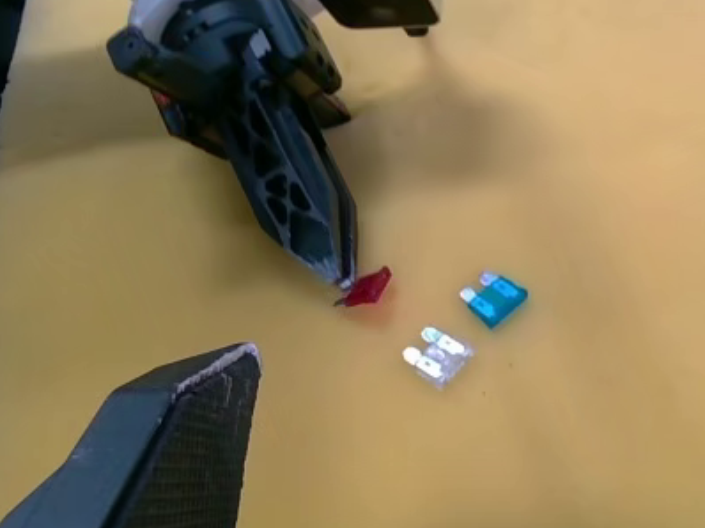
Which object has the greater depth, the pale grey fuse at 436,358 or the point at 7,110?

The point at 7,110

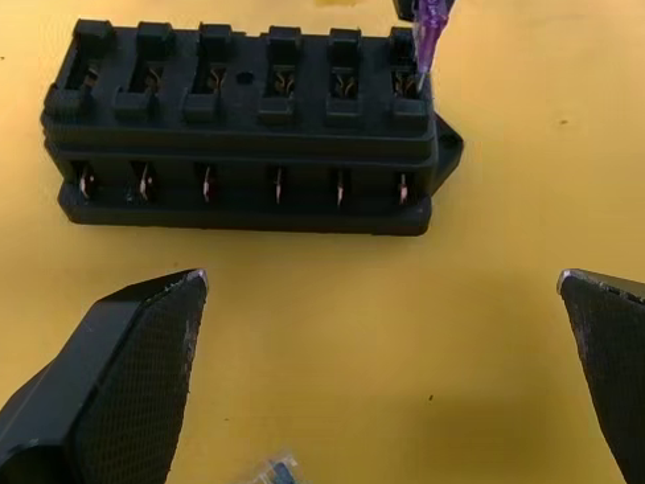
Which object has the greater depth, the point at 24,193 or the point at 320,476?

The point at 24,193

